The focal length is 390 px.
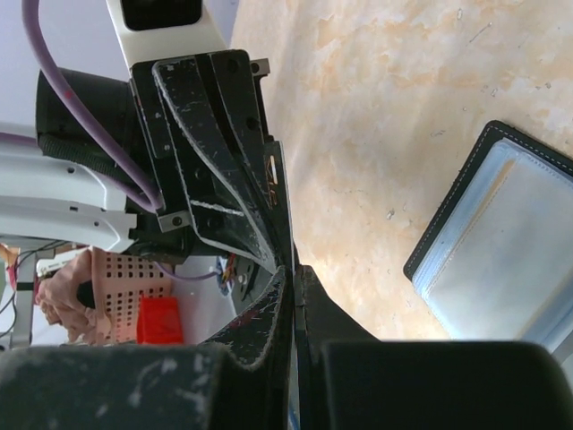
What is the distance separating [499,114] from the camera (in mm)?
194

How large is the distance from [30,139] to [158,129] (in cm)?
17.2

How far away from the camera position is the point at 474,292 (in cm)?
18.7

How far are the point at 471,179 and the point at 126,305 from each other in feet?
2.901

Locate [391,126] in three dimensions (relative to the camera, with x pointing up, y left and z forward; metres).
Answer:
(0.062, -0.075, 0.271)

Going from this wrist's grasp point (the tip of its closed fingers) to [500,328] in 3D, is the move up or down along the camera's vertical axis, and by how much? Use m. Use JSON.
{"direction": "down", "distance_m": 0.031}

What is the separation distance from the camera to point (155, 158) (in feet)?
0.739

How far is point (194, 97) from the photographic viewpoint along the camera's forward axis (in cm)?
20.2

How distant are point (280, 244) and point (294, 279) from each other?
0.050m

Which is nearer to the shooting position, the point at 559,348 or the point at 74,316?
the point at 559,348

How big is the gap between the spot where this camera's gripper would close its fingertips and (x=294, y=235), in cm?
25.4

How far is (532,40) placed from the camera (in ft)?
0.588

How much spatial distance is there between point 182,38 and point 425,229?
17.6 cm

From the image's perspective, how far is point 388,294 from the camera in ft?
0.872

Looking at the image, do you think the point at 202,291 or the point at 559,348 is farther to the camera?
the point at 202,291

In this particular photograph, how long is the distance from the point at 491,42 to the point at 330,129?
16.2 centimetres

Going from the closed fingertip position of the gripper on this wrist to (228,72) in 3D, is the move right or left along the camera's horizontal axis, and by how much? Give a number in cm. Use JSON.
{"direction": "left", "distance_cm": 3.5}

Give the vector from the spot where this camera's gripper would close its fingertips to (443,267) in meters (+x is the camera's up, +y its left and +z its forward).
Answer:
(-0.007, -0.082, 0.059)

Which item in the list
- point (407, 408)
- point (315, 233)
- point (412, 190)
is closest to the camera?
point (407, 408)

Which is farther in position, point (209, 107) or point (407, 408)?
point (209, 107)

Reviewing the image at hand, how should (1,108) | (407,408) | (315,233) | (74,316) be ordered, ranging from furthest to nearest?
(74,316) → (1,108) → (315,233) → (407,408)

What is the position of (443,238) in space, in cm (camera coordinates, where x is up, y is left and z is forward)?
(-1.3, -8.7, 21.0)

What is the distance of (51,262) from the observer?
0.906 metres

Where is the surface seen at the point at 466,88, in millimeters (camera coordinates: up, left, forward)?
(72, -102, 213)

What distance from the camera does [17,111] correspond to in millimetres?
657

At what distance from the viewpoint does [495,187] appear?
18.2 centimetres

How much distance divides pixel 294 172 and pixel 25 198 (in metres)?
0.264
